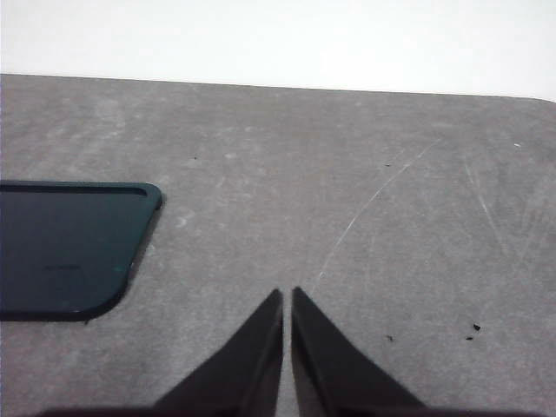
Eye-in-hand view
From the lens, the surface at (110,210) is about 34.9 centimeters away.
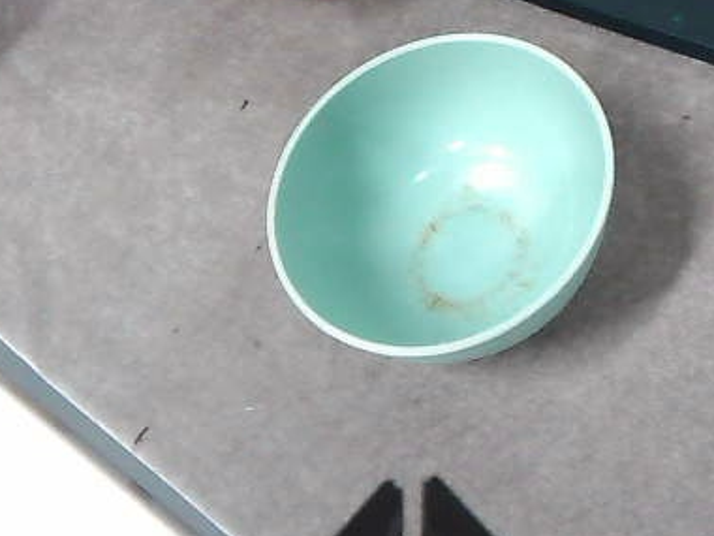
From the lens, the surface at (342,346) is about 33.5 centimeters away.
